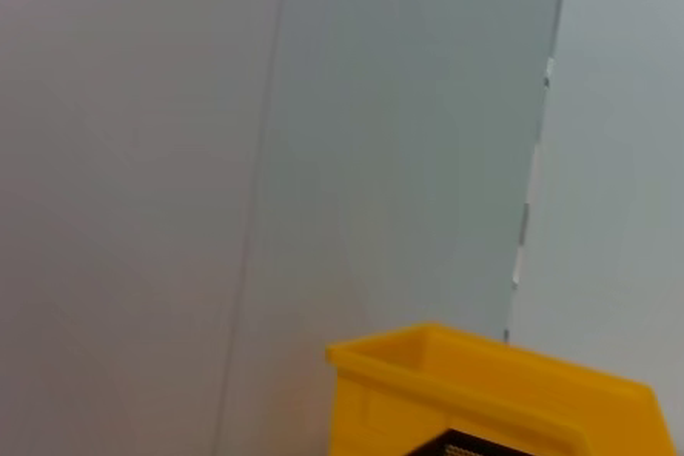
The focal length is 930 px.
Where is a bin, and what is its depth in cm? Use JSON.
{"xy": [467, 409], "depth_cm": 57.2}
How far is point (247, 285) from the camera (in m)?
0.63
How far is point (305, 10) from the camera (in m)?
0.63
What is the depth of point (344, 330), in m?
0.73
